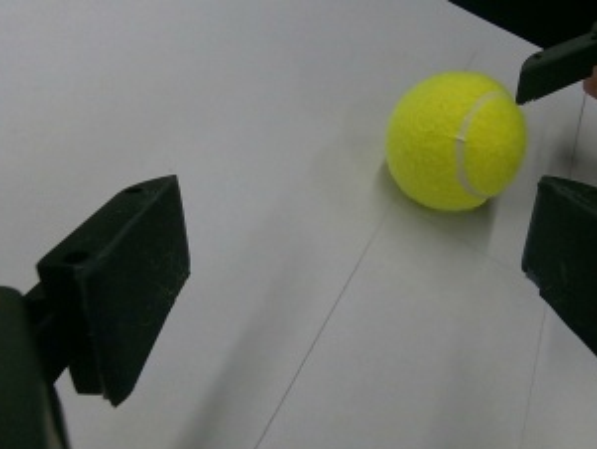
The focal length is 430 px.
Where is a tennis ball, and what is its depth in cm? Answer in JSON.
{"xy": [457, 142], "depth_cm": 18.3}
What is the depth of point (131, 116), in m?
0.212
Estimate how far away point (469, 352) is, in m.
0.188
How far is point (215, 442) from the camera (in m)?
0.142
